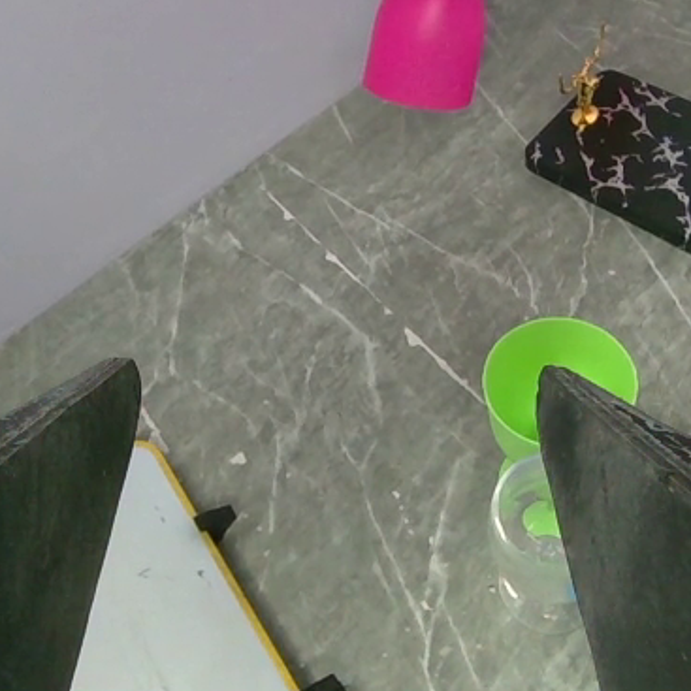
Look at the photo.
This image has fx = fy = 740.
What lateral correction lines the TCP up with the white board at pixel 179,659, in centimeters?
From here, 10.8 centimeters left.

How far in front of the end effector tip, along its axis, is the white board at pixel 179,659, in centimeters?
That'd be 4.0 centimeters.

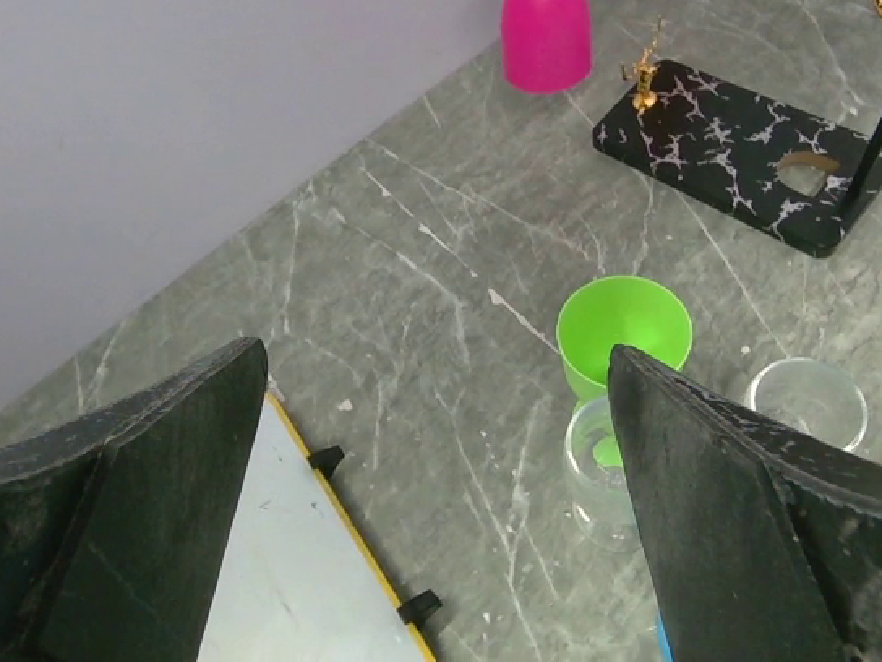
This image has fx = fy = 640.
What lateral correction lines the TCP up with the white board at pixel 303,593, in centimeters?
From here, 10.3 centimeters left.

How far in front of the end effector tip, along its axis, is the white board at pixel 303,593, in centimeters?
That'd be 4.0 centimeters.

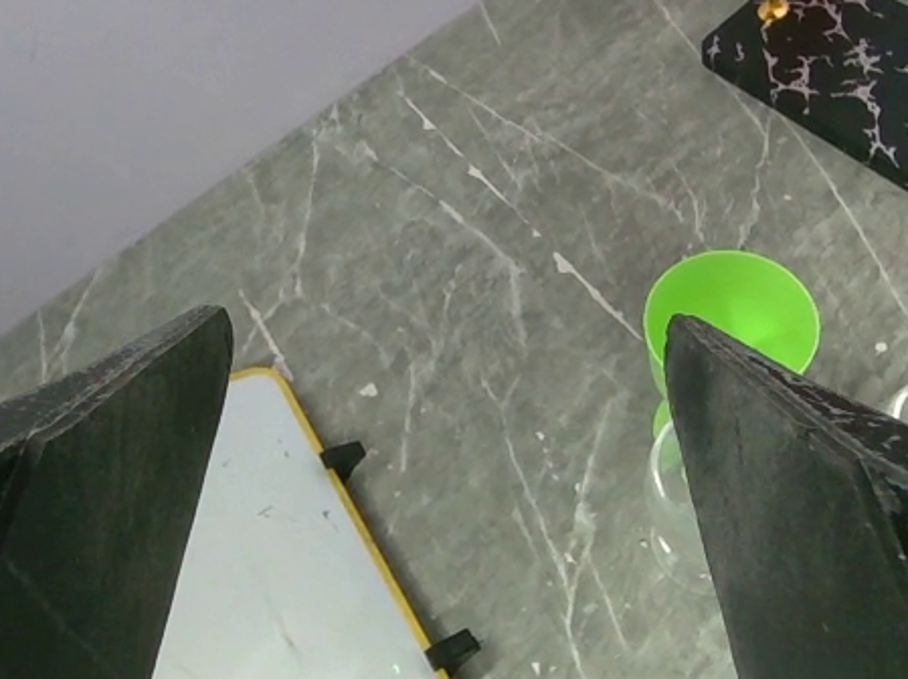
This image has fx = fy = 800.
What lateral correction lines the TCP up with the white board at pixel 290,617, in centimeters?
From here, 9.9 centimeters left.

How far in front of the end effector tip, along its axis, is the white board at pixel 290,617, in centimeters?
That'd be 4.3 centimeters.

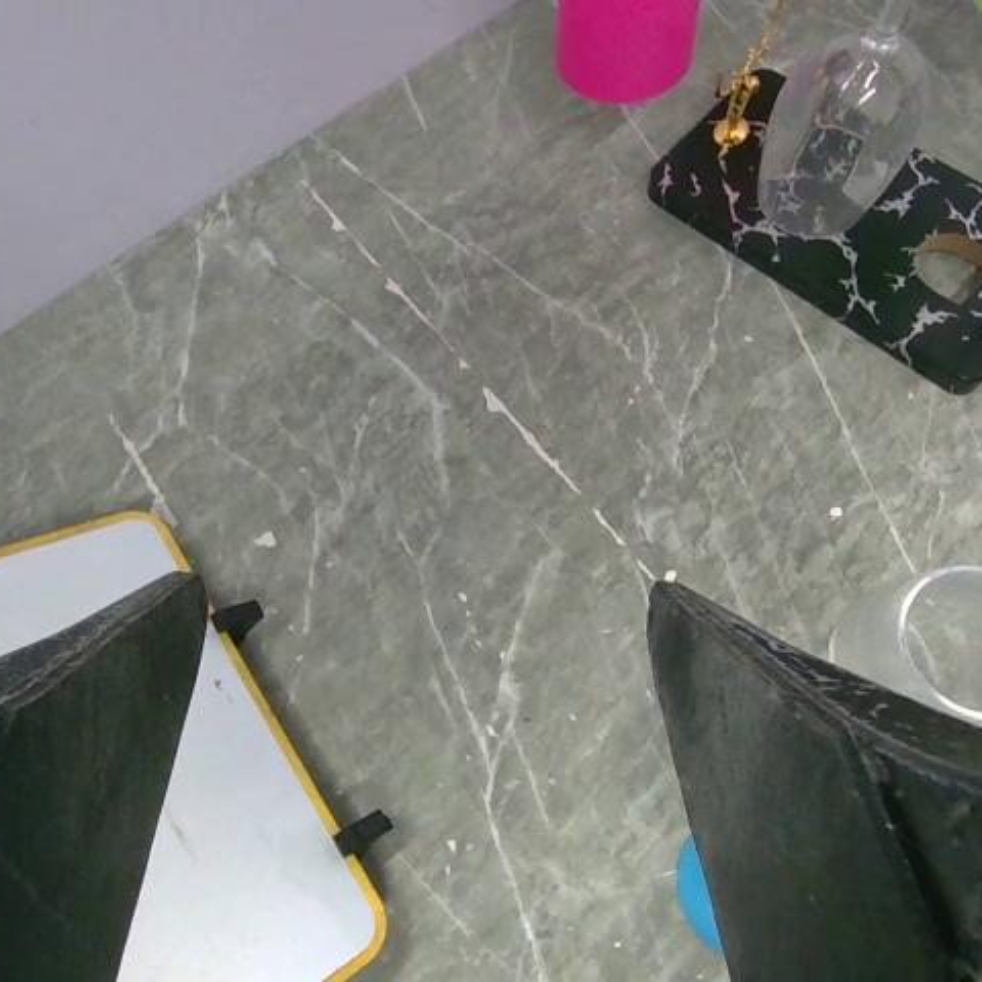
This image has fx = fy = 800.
What lateral correction lines the TCP up with the white board at pixel 250,899, in centimeters?
From here, 9.3 centimeters left.

How far in front of the end effector tip, along its axis, is the white board at pixel 250,899, in centimeters?
That'd be 2.1 centimeters.

